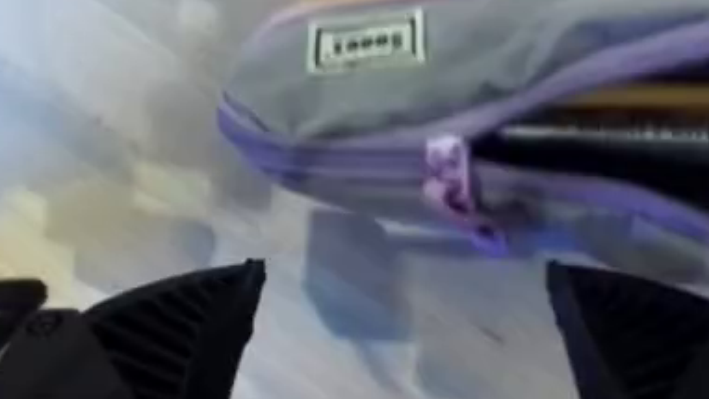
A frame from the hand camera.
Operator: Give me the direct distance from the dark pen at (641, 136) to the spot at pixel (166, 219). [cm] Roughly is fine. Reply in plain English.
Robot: roughly 21 cm
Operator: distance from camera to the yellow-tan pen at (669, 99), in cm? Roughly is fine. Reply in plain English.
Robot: That's 21 cm.
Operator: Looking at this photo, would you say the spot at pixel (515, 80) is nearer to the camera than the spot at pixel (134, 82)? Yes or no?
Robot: yes
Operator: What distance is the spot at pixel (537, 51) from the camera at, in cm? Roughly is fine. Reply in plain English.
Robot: 19 cm or so.
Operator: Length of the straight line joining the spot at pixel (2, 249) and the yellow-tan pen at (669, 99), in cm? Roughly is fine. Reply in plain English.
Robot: The distance is about 31 cm.
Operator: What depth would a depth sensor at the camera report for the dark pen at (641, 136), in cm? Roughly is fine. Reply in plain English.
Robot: The depth is 20 cm.
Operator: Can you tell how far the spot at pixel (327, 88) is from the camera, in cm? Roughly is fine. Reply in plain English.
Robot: 22 cm from the camera.
